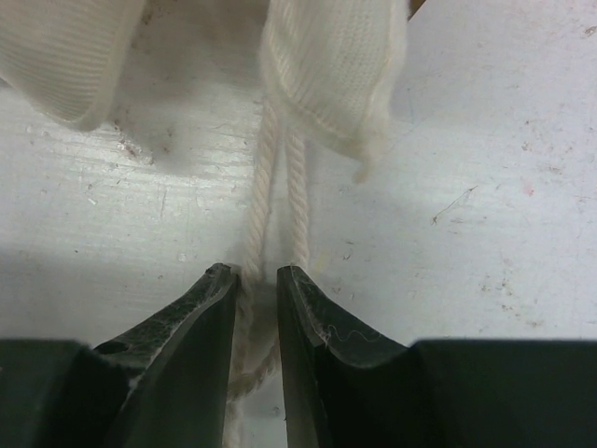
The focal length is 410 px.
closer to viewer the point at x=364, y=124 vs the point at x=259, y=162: point at x=364, y=124
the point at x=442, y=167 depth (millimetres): 158
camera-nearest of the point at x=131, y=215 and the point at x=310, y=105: point at x=310, y=105
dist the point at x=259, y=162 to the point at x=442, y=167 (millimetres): 69
